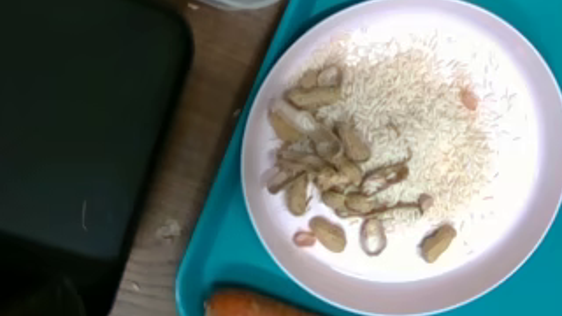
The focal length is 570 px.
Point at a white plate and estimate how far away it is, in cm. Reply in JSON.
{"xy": [394, 287], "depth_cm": 34.2}
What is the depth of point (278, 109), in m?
0.312
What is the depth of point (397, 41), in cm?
31.5
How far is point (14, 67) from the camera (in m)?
0.301
